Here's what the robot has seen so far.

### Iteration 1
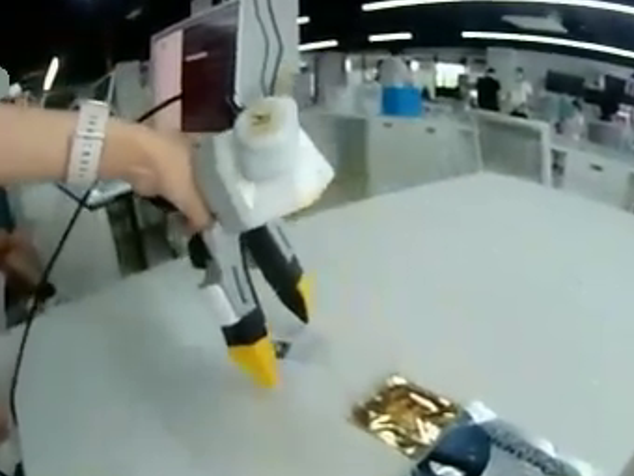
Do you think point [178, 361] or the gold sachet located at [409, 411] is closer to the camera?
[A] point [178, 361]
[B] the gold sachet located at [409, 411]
B
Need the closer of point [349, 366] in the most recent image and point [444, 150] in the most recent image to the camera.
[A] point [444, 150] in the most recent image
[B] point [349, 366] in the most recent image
B
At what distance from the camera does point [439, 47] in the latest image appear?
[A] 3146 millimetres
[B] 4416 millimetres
B

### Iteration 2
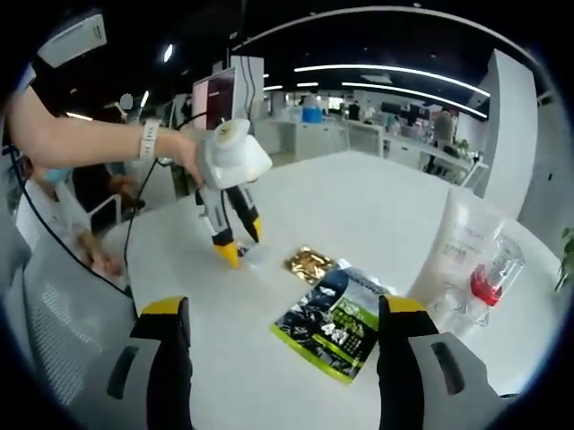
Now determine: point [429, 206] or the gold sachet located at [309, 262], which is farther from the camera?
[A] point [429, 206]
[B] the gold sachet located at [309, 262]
A
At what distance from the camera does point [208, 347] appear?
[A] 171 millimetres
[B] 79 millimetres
A
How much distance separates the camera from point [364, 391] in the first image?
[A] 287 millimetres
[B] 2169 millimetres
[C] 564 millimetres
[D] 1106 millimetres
A

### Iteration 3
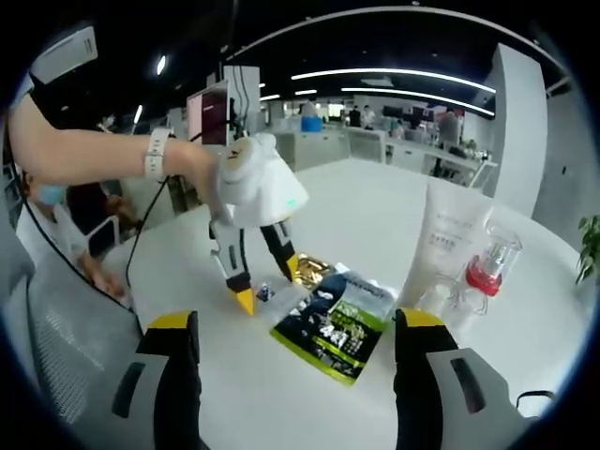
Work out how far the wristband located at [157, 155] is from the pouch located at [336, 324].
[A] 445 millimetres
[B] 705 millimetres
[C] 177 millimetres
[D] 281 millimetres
D
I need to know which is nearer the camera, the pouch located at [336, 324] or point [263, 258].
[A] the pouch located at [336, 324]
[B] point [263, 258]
A
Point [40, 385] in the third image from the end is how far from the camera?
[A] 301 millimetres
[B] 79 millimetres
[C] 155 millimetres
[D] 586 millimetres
A
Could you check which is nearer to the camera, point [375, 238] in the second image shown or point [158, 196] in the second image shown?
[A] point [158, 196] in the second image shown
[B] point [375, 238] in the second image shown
B
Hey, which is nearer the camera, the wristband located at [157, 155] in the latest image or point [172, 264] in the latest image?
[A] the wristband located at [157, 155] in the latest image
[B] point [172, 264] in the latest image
A
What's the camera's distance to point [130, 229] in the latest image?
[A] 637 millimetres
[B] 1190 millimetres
B
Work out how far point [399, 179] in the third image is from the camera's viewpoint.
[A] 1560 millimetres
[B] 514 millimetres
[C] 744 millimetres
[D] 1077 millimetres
C
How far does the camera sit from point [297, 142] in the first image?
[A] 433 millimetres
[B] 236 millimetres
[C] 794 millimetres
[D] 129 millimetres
B
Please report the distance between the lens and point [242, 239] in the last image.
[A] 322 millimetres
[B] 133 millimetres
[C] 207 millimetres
C
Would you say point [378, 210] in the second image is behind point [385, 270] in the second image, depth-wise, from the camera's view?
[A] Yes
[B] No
A
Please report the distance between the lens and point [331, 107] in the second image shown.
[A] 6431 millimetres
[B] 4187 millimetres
B
